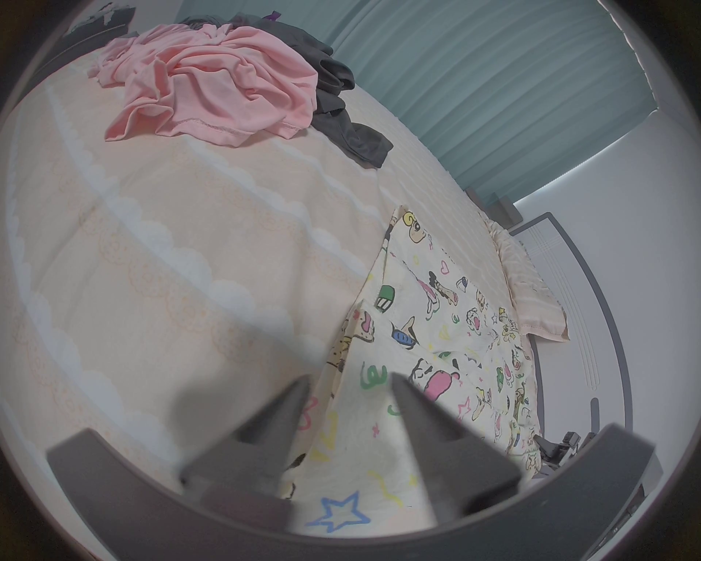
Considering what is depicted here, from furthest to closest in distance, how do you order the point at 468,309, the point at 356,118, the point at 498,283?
1. the point at 498,283
2. the point at 356,118
3. the point at 468,309

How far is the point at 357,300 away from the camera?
5.39 inches

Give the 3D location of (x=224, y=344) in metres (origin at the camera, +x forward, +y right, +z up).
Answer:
(0.079, -0.061, -0.031)

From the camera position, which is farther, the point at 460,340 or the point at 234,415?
the point at 460,340

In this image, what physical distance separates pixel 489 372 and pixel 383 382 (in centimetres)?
27.9

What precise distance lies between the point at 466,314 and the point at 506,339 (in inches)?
9.43

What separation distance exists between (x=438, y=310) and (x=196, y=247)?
213mm

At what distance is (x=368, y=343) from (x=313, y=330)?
36 mm

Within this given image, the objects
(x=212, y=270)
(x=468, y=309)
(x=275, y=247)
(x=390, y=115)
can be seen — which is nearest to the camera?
(x=212, y=270)

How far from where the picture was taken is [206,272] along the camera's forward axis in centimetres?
8.6

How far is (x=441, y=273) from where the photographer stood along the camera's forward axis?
0.250 metres

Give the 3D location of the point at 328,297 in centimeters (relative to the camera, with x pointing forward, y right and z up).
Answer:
(12.6, -1.4, -1.1)

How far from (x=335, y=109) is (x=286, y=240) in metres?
0.257

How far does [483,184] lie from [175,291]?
1.815 m

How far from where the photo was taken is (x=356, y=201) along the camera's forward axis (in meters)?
0.192

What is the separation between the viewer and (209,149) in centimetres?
11.2

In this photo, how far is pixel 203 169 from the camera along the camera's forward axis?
103mm

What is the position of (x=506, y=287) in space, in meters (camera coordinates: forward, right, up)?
(0.615, 0.621, -0.026)

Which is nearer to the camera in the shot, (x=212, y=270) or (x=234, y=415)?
(x=234, y=415)

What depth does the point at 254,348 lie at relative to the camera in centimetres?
8.7

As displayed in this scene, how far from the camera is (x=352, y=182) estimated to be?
204 mm

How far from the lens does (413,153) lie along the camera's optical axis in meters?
0.521

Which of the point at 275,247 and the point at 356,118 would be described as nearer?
the point at 275,247
